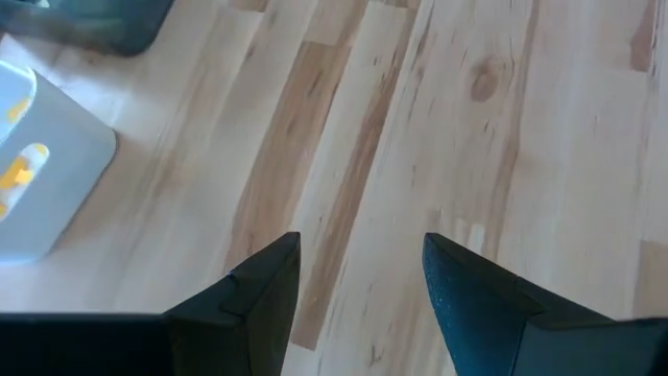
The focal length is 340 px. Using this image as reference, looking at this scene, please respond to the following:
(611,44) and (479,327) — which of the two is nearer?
(479,327)

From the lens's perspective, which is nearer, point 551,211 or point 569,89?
point 551,211

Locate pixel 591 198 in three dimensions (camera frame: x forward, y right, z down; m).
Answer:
(0.231, 0.176, 0.005)

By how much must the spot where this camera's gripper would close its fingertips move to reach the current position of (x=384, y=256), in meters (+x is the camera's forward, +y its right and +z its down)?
(0.128, 0.024, 0.027)

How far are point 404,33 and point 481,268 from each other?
25.4cm

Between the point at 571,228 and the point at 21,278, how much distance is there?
414 mm

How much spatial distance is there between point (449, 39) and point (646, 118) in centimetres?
15.4

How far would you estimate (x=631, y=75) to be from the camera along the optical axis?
0.251 m

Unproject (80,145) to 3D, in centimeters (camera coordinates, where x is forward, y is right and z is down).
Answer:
(24.6, -18.8, -3.3)

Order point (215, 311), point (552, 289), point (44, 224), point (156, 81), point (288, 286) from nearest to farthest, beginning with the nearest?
point (215, 311) < point (288, 286) < point (552, 289) < point (44, 224) < point (156, 81)

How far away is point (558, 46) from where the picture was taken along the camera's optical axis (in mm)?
264

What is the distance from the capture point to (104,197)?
27.4 cm

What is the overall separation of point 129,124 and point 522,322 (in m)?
0.322

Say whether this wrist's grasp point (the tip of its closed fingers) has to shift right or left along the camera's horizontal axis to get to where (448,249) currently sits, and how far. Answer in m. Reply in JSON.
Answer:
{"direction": "right", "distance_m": 0.021}

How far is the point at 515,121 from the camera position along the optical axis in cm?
25.2

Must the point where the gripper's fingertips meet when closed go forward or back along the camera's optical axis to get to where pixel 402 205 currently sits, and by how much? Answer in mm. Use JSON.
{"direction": "forward", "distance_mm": 136}

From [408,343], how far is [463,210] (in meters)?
0.098

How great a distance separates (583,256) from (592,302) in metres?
0.029

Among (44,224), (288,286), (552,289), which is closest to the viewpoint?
(288,286)

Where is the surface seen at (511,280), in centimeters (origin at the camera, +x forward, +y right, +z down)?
(7.4, 3.9, 2.0)

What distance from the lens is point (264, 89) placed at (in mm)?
284

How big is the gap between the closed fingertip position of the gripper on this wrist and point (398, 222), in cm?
13.7

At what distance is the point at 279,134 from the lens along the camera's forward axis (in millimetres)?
271

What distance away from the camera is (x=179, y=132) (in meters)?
0.282

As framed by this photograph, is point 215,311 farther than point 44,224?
No

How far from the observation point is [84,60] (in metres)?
0.313

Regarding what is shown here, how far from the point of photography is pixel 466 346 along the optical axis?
0.080 m
